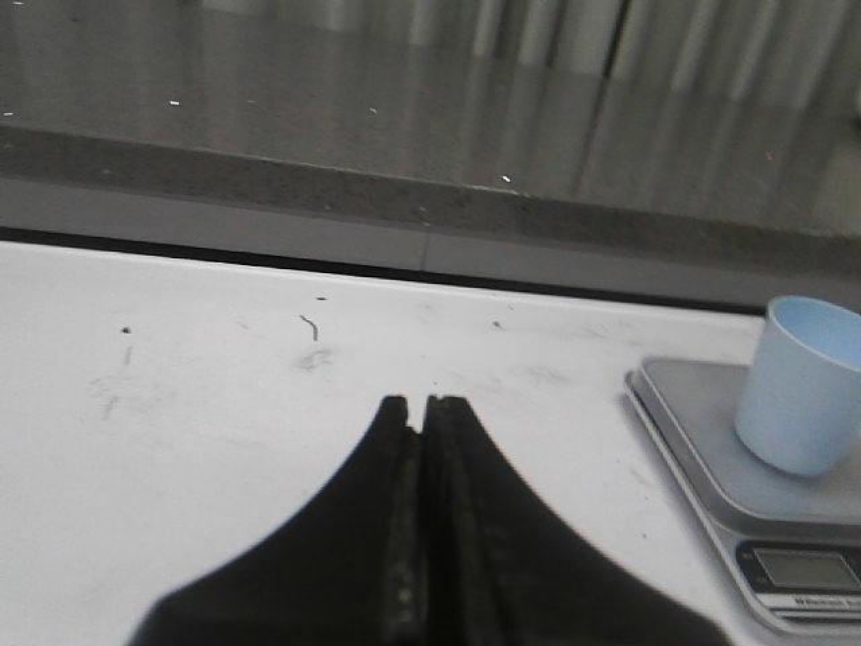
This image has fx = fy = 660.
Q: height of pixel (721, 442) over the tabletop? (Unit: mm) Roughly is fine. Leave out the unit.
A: 37
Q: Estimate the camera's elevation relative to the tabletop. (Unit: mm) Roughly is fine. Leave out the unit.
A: 273
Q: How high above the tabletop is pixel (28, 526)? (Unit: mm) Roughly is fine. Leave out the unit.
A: 0
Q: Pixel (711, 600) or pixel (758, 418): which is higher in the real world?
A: pixel (758, 418)
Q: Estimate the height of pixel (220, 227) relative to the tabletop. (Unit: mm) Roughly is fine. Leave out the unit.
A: 29
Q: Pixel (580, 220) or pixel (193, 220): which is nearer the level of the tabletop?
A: pixel (193, 220)
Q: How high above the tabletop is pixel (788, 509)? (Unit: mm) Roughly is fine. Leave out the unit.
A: 35
